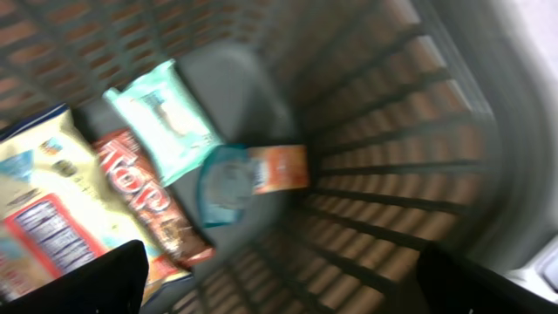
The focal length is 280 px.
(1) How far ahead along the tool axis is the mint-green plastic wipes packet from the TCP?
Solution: 9.0 in
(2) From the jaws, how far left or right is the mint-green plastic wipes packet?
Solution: left: 5.3 in
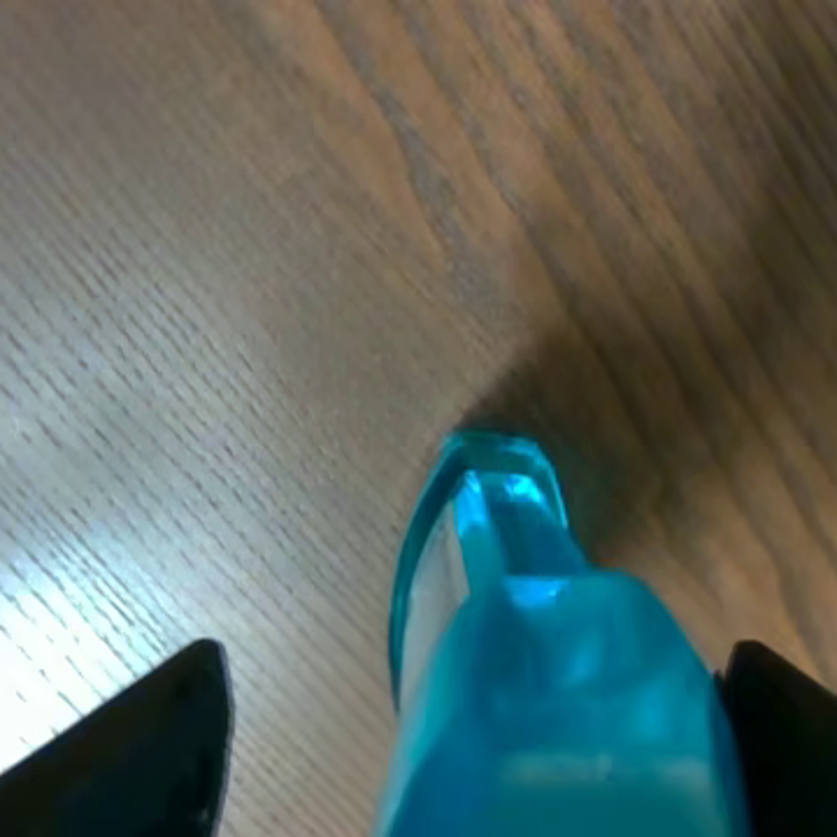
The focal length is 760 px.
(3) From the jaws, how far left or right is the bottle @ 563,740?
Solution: right: 0.4 in
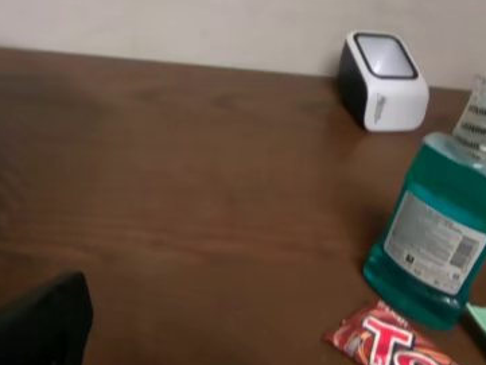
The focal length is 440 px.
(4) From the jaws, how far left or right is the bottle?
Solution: right: 3.8 in
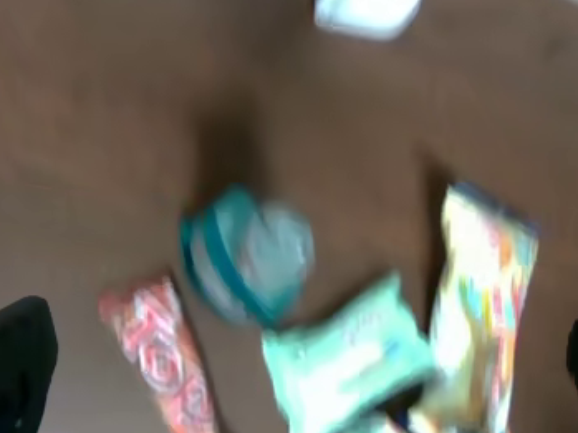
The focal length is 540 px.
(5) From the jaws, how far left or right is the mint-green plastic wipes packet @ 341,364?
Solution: right: 0.9 in
